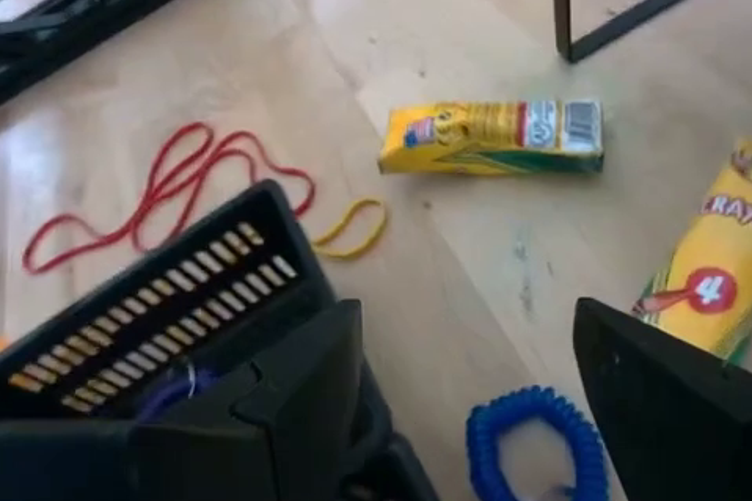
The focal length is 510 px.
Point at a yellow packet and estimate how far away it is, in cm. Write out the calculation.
Location: (489, 137)
Edges: (385, 139), (600, 136)
Size in pixels = √((600 - 385)² + (139 - 136)²) = 215 px
Physical size ≈ 9.0 cm
Distance = focal length × physical size / size in pixels = 510 × 9.0 / 215 = 21.3 cm
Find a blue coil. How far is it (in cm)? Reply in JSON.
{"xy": [534, 402], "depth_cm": 17.3}
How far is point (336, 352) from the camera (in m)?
0.084
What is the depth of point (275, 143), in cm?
28.6
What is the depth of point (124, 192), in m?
0.306
